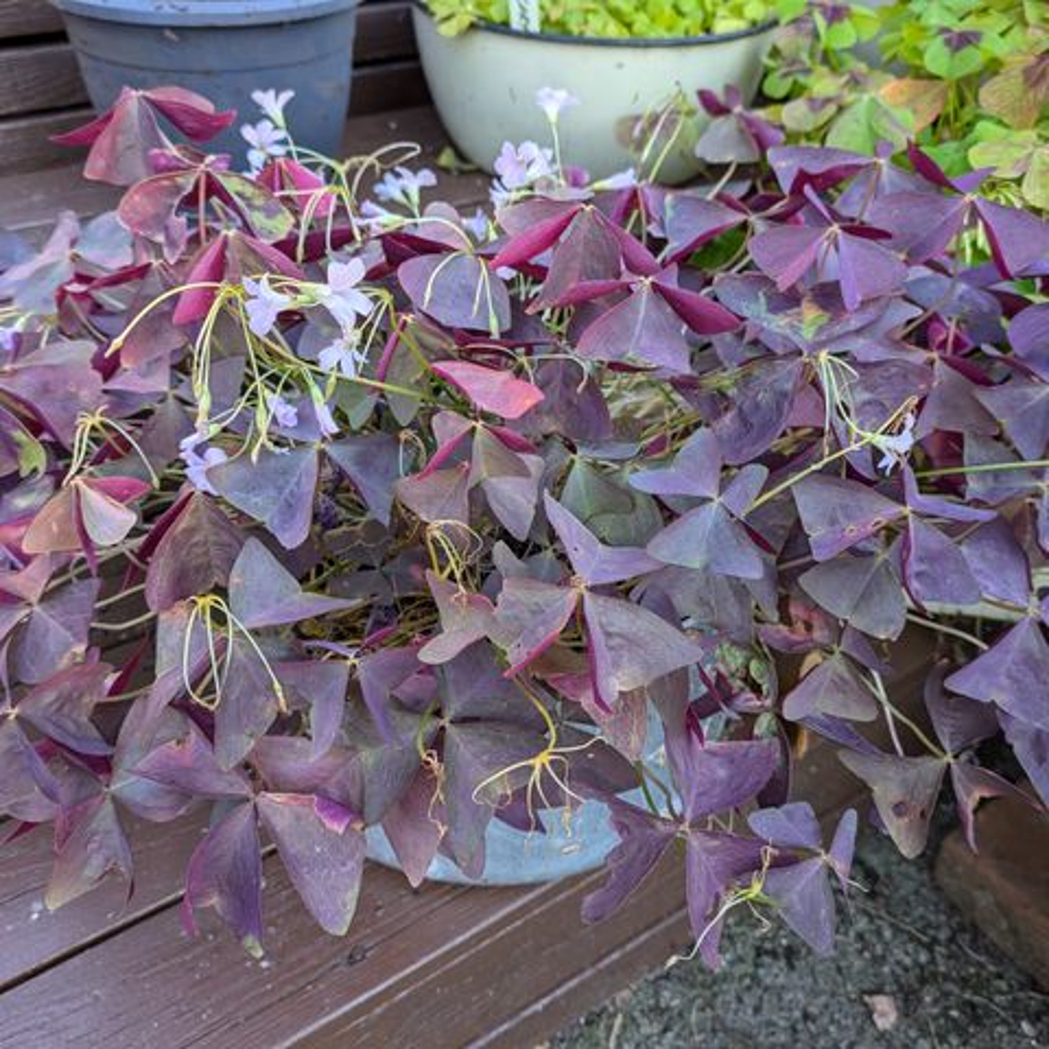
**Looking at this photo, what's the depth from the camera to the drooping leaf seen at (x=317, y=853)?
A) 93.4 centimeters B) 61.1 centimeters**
B) 61.1 centimeters

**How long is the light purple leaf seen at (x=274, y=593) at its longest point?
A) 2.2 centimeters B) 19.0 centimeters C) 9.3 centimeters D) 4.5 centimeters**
D) 4.5 centimeters

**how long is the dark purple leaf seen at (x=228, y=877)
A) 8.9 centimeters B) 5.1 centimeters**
B) 5.1 centimeters

